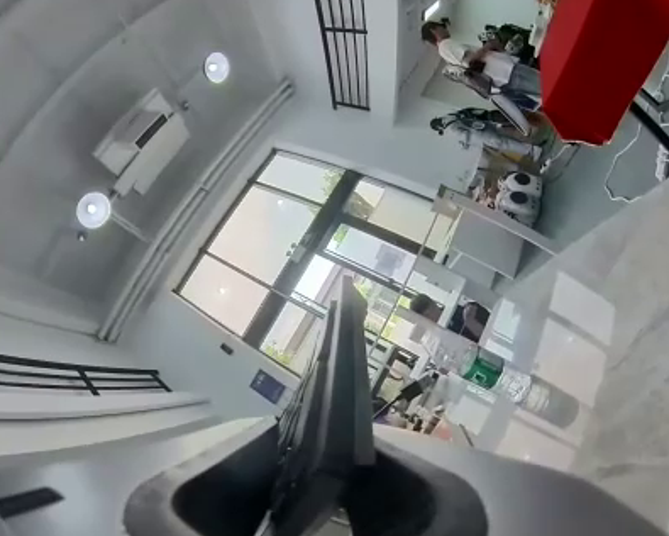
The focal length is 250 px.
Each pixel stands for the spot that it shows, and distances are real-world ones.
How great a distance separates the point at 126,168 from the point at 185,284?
169.8 cm

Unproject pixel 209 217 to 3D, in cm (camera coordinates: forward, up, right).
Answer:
(317.4, 69.6, -164.6)

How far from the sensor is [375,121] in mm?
3390

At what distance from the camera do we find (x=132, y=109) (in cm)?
181.3

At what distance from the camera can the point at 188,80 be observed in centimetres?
226.6

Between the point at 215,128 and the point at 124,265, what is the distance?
2.040 metres

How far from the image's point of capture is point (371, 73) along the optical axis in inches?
116.34

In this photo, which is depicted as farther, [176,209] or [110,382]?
[176,209]

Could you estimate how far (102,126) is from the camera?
1752 millimetres

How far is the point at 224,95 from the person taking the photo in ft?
8.980

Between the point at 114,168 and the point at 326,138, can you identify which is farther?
the point at 326,138

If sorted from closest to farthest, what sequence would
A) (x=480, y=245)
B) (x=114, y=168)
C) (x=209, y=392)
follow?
(x=480, y=245)
(x=114, y=168)
(x=209, y=392)

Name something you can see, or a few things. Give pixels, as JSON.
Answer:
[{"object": "keyboard", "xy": [327, 411]}]

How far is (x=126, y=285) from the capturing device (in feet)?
8.030

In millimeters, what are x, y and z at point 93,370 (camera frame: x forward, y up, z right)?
(1801, -970, -2399)

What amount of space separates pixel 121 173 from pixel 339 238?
8.602 ft

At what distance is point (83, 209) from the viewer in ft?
5.534

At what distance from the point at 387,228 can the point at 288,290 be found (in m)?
1.542
